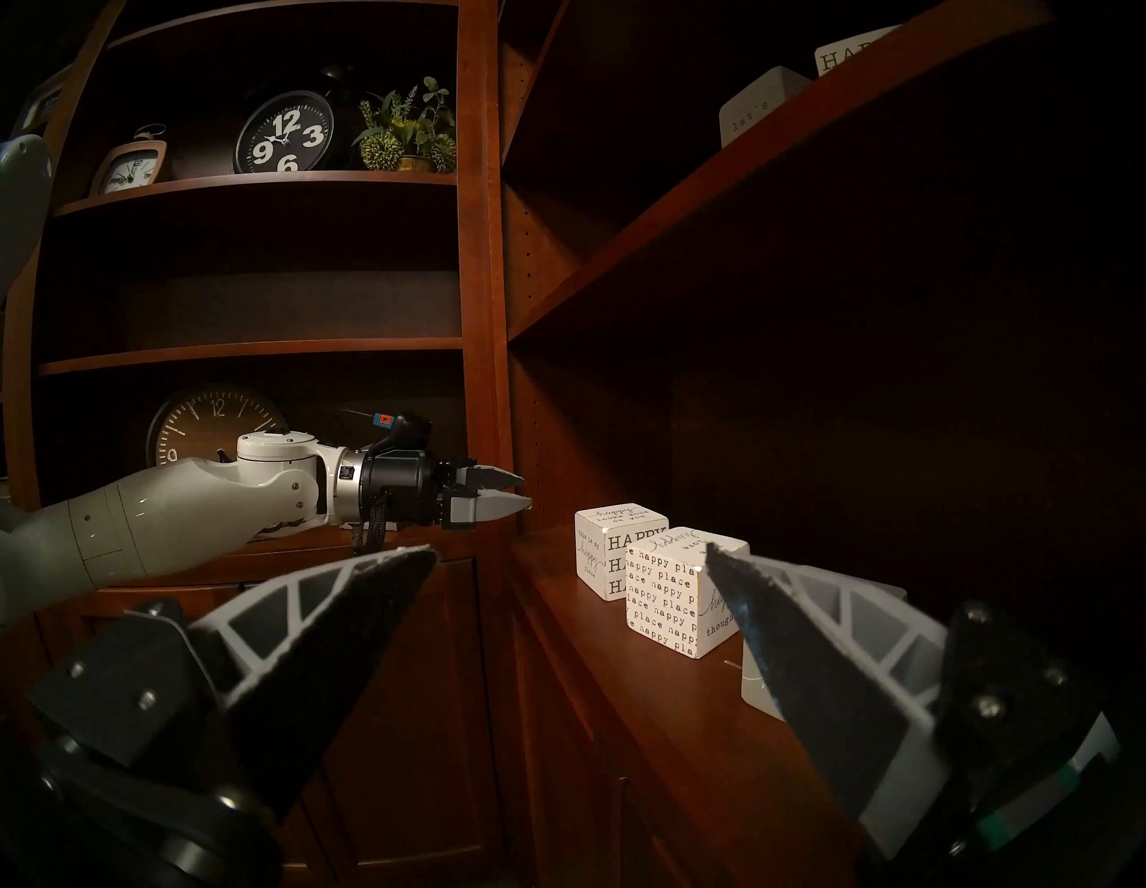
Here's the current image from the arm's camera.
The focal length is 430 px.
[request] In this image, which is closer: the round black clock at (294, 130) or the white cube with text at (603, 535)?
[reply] the white cube with text
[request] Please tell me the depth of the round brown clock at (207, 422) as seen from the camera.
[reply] approximately 25 inches
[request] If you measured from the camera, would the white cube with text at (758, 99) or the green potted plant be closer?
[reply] the white cube with text
